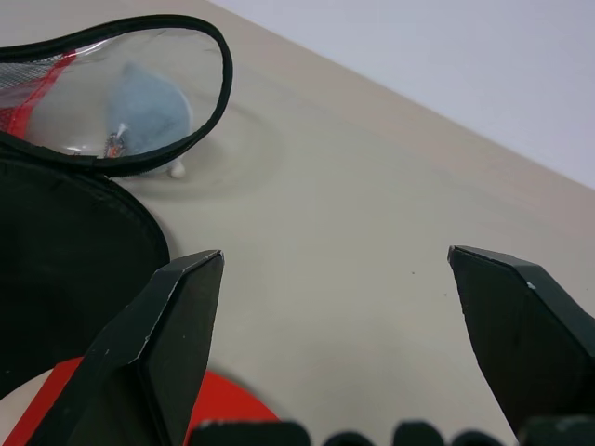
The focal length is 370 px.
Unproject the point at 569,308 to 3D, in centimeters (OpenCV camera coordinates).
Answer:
(4.8, 1.5, 6.4)

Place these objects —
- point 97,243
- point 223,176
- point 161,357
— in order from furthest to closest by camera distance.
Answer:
point 223,176
point 97,243
point 161,357

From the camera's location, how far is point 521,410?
7.0cm

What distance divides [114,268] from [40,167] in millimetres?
87

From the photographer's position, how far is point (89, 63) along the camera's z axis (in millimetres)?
313

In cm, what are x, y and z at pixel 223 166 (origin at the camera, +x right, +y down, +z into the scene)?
(-6.8, -5.4, 35.7)

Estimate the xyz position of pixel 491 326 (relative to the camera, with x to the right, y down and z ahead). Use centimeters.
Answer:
(4.3, 2.3, 8.0)

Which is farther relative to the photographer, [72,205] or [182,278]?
[72,205]

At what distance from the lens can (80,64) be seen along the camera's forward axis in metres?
0.311

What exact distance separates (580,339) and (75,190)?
0.274 m

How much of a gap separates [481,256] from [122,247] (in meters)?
0.223

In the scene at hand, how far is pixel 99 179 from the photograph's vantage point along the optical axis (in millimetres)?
256

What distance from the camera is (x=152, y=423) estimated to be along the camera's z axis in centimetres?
6.2

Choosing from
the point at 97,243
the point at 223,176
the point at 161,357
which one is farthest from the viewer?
the point at 223,176

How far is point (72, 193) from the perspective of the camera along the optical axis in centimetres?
24.6

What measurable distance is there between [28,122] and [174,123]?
0.103m

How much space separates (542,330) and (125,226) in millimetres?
245

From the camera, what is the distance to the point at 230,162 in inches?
14.33

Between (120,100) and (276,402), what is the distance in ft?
0.823

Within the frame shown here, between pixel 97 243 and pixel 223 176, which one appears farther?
pixel 223 176

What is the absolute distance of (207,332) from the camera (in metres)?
0.088

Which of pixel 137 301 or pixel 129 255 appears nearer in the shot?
pixel 137 301

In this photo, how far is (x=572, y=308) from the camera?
6.4 centimetres
